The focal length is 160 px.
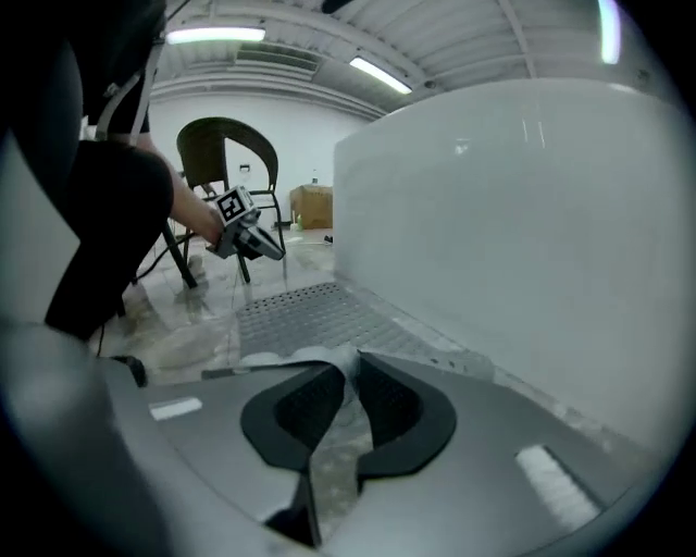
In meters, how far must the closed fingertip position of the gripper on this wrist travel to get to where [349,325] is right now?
0.30

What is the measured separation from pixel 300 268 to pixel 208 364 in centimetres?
59.6

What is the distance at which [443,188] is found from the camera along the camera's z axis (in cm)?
30.3

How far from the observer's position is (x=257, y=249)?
13.67 inches

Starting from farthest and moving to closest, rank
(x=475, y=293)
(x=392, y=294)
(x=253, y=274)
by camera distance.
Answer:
(x=253, y=274) > (x=392, y=294) > (x=475, y=293)

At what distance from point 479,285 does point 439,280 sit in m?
0.09

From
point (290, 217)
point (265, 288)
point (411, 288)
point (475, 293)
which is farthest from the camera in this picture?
point (290, 217)

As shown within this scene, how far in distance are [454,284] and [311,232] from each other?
1.99 m

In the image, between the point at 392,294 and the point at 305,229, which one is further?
the point at 305,229

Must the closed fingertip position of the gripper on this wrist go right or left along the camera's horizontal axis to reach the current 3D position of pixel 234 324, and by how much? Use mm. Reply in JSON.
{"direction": "left", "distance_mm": 300}

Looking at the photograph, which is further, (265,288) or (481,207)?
(265,288)

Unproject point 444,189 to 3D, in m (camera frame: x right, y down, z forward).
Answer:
(0.200, -0.187, 0.303)

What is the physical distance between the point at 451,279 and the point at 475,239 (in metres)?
0.10

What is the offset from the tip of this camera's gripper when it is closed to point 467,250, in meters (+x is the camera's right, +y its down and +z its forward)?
(0.244, -0.107, 0.189)

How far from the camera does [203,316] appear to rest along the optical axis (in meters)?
0.39

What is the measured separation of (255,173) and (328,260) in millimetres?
2685

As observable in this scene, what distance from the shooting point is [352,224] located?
610 mm

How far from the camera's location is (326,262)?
89.9 centimetres

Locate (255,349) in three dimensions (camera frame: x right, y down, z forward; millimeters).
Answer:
(-204, 155, 307)

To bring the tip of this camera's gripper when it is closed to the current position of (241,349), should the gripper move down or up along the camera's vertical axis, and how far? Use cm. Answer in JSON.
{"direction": "down", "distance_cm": 10.4}

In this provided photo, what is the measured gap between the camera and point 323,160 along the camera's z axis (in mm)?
2857

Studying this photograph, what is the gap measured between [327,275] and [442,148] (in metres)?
0.60

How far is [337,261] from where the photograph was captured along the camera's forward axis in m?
0.77

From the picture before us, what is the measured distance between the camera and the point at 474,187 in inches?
9.84

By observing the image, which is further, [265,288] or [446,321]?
[265,288]

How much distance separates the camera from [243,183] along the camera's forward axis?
2.30m

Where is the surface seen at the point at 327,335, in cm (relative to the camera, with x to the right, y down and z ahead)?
(-5.3, 13.5, 36.5)
